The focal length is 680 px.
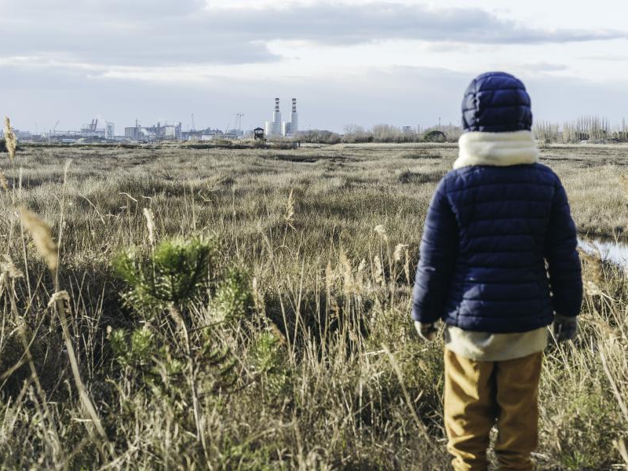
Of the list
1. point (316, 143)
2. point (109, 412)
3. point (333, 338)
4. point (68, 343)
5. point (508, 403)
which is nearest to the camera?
point (68, 343)

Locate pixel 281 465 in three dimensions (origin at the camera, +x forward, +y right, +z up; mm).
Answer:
(2456, -119, -834)

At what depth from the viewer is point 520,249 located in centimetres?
237

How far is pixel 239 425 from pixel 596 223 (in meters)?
11.1

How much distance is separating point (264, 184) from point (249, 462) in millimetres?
13811

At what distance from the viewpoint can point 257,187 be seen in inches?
590

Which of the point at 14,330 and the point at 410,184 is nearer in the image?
the point at 14,330

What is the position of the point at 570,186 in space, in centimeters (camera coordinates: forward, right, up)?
(1769, 658, 126)

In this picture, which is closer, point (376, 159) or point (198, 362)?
point (198, 362)

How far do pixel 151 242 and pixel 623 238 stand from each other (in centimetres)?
956

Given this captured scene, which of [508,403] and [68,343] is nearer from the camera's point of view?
[68,343]

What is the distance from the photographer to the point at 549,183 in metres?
2.42

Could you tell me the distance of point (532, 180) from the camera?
2375mm

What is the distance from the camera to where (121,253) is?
2.37 meters

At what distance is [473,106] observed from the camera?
2.34 m

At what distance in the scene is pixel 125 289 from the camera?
5114mm

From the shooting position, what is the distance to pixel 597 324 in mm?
2656

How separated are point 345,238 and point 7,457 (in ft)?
20.8

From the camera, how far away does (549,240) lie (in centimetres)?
246

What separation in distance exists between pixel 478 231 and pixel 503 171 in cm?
23

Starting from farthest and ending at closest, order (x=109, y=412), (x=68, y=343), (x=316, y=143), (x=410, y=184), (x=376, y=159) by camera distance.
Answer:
(x=316, y=143) > (x=376, y=159) > (x=410, y=184) > (x=109, y=412) > (x=68, y=343)

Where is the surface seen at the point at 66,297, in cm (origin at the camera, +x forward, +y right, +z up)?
(239, -89, -22)

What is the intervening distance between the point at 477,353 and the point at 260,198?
9927 millimetres
